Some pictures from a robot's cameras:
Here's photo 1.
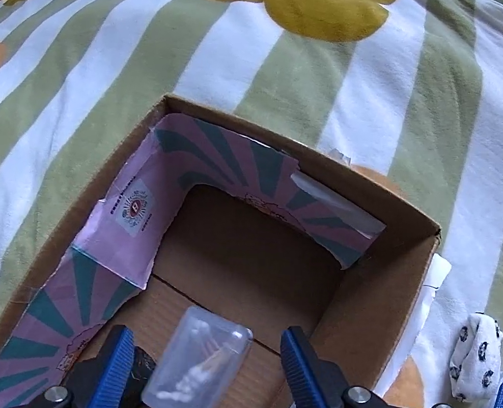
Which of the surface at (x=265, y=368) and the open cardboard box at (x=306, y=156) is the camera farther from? the surface at (x=265, y=368)
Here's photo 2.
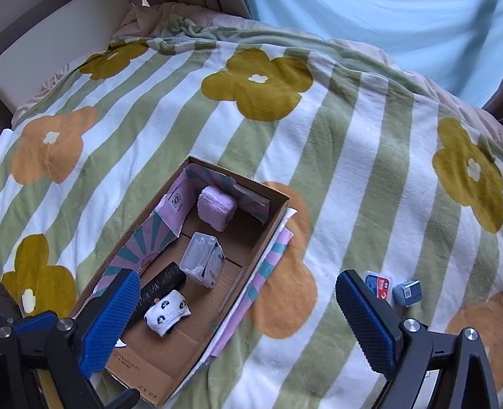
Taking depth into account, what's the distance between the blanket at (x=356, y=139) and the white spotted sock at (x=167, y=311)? approx. 16.9 inches
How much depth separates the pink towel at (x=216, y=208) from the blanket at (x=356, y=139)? approx. 2.9 inches
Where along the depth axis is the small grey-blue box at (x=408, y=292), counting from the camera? approx. 12.1 inches
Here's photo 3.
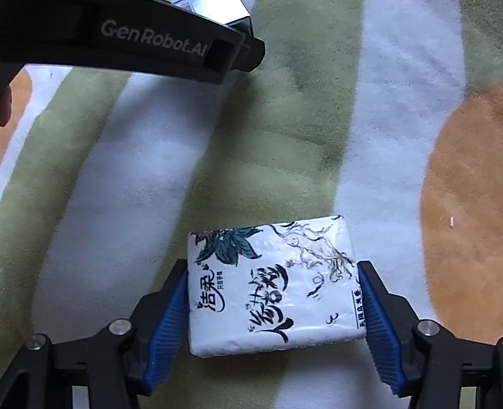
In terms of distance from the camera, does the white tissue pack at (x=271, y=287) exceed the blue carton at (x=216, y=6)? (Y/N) N
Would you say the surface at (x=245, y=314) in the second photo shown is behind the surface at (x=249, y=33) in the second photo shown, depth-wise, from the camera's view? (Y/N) N
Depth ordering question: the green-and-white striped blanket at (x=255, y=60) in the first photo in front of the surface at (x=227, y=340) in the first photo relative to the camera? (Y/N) N
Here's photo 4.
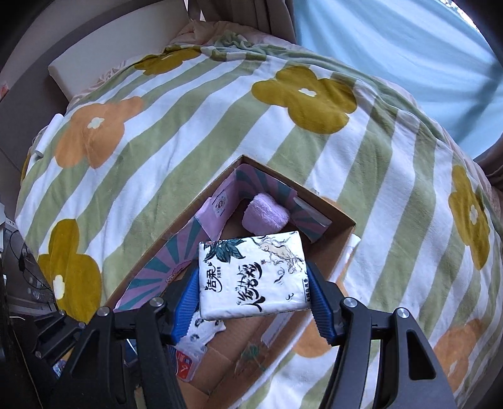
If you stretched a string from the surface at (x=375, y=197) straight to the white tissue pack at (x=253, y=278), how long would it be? approx. 12.0 inches
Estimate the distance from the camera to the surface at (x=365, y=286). approx. 10.1 inches
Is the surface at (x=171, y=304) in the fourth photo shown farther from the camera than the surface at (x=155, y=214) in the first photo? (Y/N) N
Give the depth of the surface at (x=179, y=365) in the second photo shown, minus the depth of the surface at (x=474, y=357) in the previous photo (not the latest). 8.9 inches
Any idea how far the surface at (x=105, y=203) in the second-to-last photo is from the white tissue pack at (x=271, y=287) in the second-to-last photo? approx. 4.0 inches
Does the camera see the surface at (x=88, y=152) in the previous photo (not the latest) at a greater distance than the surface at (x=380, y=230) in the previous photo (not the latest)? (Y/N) Y
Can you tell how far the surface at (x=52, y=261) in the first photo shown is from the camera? approx. 5.1 inches
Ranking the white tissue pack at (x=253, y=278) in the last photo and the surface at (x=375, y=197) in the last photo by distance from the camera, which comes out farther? the surface at (x=375, y=197) in the last photo
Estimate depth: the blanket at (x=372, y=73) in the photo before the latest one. approx. 5.5 inches
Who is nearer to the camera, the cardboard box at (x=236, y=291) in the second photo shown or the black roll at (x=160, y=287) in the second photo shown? the cardboard box
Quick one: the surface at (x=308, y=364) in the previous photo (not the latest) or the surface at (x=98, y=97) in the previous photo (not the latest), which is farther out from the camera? the surface at (x=98, y=97) in the previous photo (not the latest)
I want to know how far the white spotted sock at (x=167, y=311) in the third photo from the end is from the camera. approx. 11.8 inches
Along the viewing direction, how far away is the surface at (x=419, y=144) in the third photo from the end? approx. 16.6 inches
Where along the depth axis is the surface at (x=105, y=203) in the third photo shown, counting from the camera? approx. 5.8 inches
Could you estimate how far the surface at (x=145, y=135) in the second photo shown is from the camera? approx. 18.6 inches
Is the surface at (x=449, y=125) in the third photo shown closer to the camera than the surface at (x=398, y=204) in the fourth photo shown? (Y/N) Y
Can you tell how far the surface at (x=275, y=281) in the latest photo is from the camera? approx. 3.9 inches
